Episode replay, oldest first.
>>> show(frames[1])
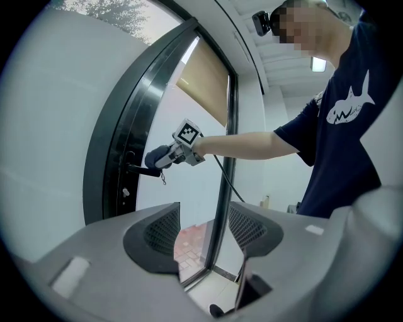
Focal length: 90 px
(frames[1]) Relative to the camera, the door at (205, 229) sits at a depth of 743 millimeters.
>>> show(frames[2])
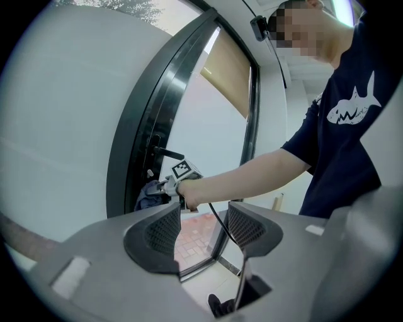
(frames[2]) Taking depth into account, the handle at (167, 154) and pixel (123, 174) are 160 millimeters apart.
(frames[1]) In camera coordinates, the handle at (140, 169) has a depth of 291 millimeters.
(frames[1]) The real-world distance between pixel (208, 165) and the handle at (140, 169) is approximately 484 millimeters.
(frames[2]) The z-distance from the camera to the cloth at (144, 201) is 286 millimeters.
